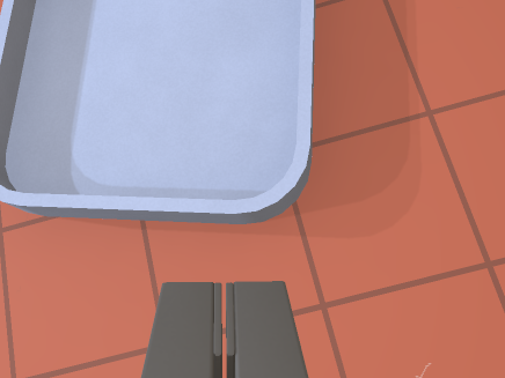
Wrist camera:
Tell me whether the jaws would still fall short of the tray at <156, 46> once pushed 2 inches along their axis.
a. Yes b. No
a.
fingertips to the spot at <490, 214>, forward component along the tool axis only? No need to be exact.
2 inches
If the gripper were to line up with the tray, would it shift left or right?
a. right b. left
b.
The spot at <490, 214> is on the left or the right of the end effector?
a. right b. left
a.
